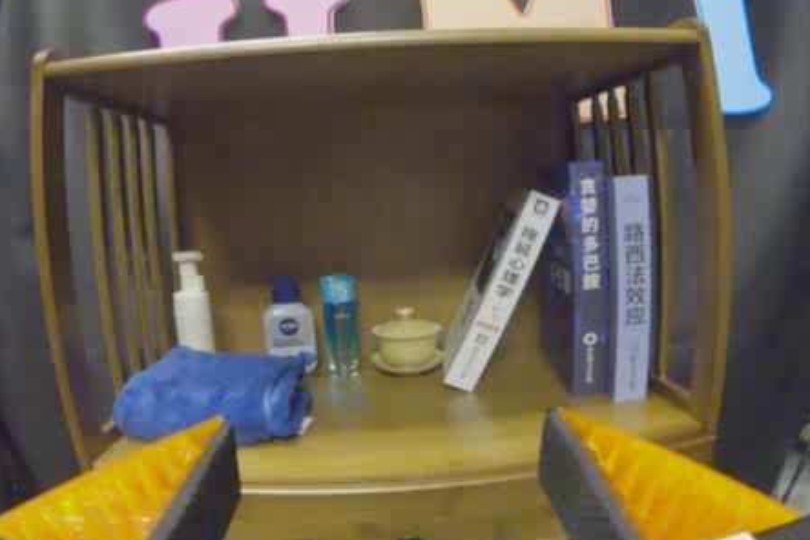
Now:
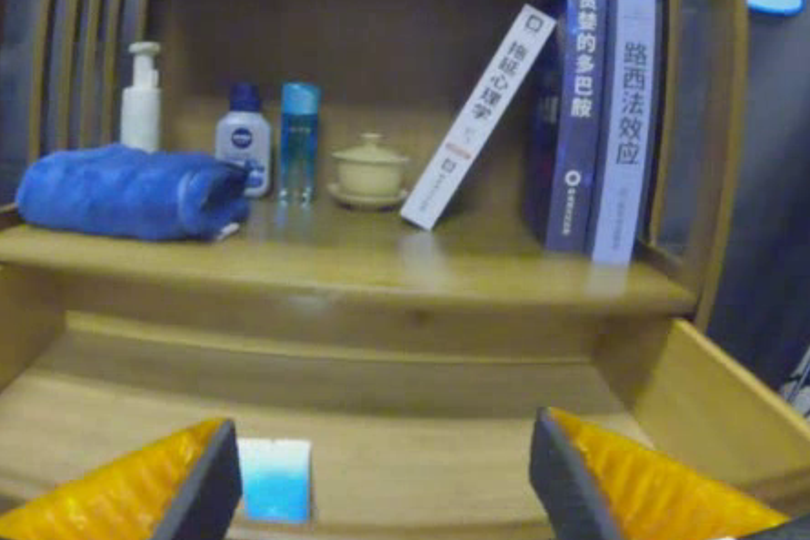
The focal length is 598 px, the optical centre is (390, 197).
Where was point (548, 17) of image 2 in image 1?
[552, 199]
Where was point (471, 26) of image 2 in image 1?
[474, 184]
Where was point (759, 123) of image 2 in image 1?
[744, 219]
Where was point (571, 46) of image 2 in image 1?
[577, 229]
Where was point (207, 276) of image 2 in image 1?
[306, 477]
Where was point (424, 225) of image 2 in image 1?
[466, 388]
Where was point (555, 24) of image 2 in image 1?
[559, 206]
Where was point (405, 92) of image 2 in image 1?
[424, 258]
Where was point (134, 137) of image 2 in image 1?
[192, 339]
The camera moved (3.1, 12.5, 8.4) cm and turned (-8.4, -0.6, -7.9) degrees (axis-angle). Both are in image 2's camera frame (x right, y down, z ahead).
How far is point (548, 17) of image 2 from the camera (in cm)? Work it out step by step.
In image 1: (552, 199)
Lens distortion: too large to triangulate
Depth ≈ 51.9 cm
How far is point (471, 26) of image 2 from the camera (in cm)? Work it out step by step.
In image 1: (474, 184)
Lens distortion: too large to triangulate
Depth ≈ 69.5 cm
